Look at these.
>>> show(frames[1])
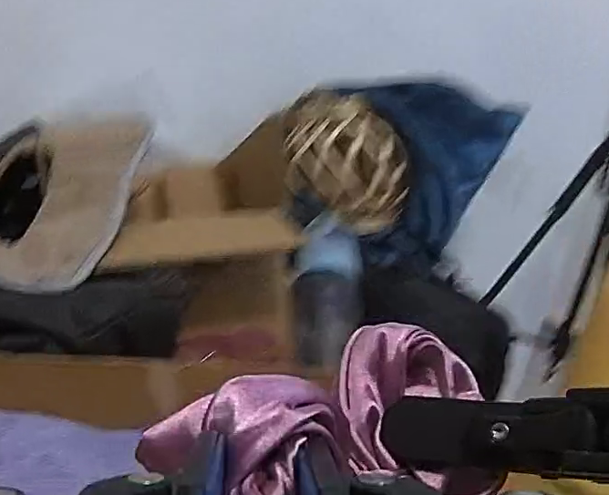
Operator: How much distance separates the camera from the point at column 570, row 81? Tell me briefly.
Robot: Somewhere near 132.5 cm.
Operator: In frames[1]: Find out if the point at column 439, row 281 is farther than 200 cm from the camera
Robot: No.
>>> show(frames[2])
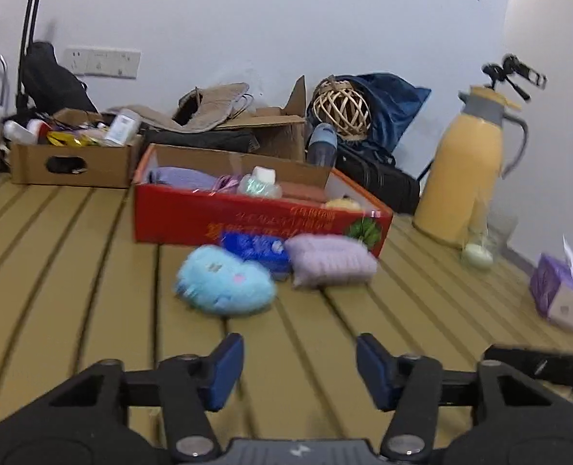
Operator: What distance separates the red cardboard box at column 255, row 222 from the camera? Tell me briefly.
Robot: Approximately 41.2 cm.
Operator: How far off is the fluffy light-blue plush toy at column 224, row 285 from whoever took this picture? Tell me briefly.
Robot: 29.3 cm from the camera.
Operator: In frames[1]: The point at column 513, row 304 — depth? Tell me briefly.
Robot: I'd say 141.3 cm.
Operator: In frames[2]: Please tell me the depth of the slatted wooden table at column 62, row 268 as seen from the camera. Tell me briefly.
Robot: Its depth is about 30.7 cm.
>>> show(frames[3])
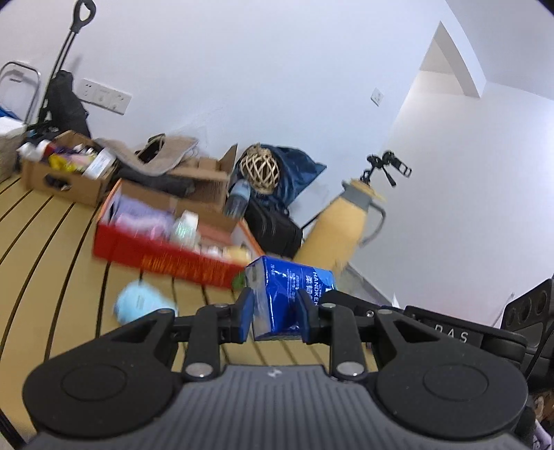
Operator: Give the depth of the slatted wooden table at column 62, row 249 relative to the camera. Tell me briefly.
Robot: Estimated at 30.9 cm.
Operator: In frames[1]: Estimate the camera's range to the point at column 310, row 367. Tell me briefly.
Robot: 66.6 cm or so.
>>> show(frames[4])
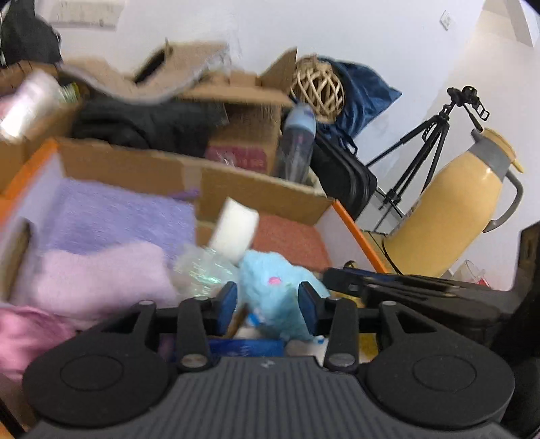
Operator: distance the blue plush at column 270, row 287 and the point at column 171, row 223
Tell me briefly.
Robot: Best guess: 11.3 cm.
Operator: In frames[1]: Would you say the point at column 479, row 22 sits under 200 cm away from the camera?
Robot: Yes.
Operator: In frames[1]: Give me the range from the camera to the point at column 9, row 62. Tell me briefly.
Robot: Its depth is about 84.7 cm.
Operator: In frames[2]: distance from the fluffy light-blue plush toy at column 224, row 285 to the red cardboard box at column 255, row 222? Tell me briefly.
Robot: I'd say 13.2 cm.
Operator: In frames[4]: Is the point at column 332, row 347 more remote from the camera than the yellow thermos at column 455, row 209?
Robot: No.
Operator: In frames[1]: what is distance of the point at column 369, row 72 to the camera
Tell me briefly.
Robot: Depth: 110.4 cm.
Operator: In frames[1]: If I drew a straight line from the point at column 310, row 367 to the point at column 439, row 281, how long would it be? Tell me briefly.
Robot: Roughly 35.7 cm.
